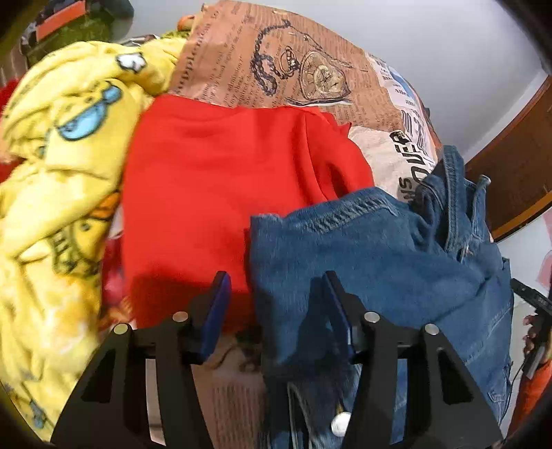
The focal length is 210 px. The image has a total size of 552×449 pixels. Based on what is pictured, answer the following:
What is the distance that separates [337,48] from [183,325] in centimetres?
56.9

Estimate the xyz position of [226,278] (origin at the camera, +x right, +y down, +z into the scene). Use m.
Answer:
(-0.025, 0.029, 0.104)

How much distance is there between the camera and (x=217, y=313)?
0.273 feet

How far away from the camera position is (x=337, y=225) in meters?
0.14

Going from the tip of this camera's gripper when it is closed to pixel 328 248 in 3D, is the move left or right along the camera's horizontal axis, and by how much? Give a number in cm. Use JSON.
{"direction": "right", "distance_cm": 3.3}

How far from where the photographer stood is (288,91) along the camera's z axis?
0.30 metres

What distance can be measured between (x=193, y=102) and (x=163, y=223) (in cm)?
15.3

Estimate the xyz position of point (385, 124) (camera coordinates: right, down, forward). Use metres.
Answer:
(0.182, -0.164, 0.295)

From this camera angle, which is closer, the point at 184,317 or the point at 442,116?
the point at 184,317

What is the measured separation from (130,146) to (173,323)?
154 mm

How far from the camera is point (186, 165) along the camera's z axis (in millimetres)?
147

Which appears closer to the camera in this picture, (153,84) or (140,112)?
(140,112)

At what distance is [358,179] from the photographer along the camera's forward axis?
0.16 metres

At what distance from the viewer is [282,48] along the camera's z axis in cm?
26.7

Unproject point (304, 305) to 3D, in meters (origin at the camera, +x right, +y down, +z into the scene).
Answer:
(0.016, 0.046, 0.112)

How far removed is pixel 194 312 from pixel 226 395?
9.2 cm

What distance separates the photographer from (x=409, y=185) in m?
0.23

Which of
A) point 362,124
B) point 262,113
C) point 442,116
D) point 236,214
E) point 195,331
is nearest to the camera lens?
point 195,331

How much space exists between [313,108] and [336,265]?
193 mm

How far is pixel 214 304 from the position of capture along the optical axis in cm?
8.3

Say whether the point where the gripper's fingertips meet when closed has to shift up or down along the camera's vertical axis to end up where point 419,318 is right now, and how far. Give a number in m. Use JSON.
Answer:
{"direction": "down", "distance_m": 0.037}

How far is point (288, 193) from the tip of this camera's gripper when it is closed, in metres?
0.07

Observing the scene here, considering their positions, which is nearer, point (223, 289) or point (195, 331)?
point (195, 331)

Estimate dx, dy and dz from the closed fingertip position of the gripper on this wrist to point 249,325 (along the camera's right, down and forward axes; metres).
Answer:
(-0.019, 0.039, 0.008)

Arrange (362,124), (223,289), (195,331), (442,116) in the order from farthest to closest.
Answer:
(442,116), (362,124), (223,289), (195,331)

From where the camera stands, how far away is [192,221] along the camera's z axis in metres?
0.13

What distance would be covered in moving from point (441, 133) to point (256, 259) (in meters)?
2.00
